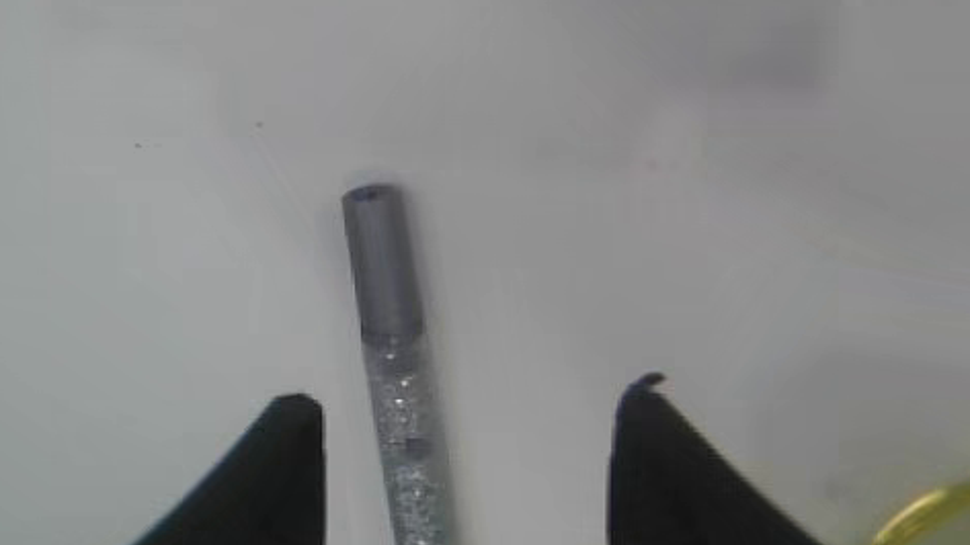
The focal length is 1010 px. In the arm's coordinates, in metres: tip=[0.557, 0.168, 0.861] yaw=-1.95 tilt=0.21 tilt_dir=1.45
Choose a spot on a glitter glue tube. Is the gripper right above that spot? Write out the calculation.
Glitter glue tube: at (415, 466)
Spot straight below the gripper: (554, 170)
Offset right in the image ≈ -0.025 m
Offset up in the image ≈ -0.066 m
Image right, in the arm's axes = (cos(yaw), sin(yaw)) = (cos(-1.95), sin(-1.95)) = (-0.370, -0.929)
Image up, in the arm's axes = (-sin(yaw), cos(yaw)) = (0.929, -0.370)
Move = offset right · image right + offset up · image up = -0.025 · (-0.370, -0.929) + (-0.066) · (0.929, -0.370) = (-0.052, 0.048) m
Target = tip + move = (0.557, 0.168) + (-0.052, 0.048) = (0.505, 0.216) m
Distance to move = √((-0.052)² + 0.048²) = 0.071 m
Lined up (within 0.02 m)? 0.071 ≥ 0.02, so no
